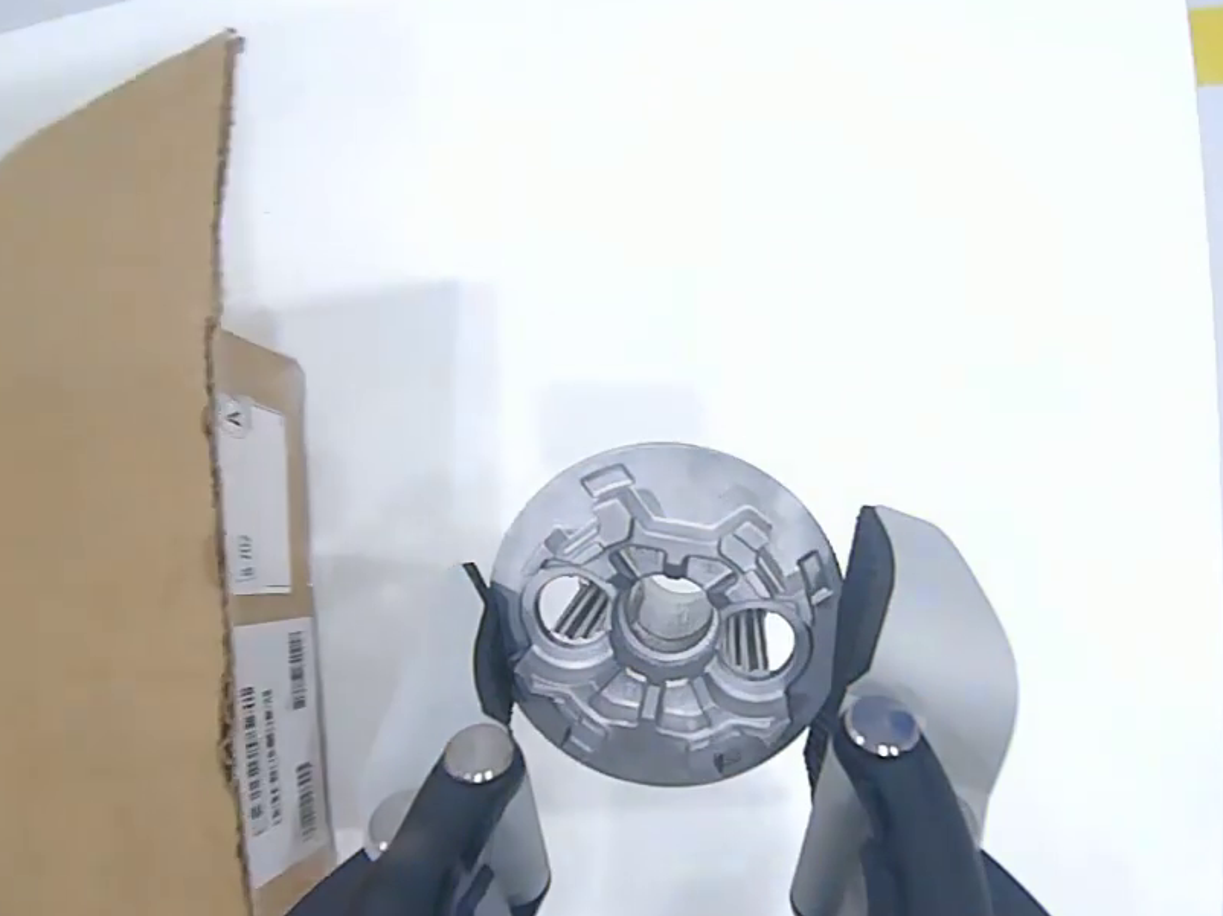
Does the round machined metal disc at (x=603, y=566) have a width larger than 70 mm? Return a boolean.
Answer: False
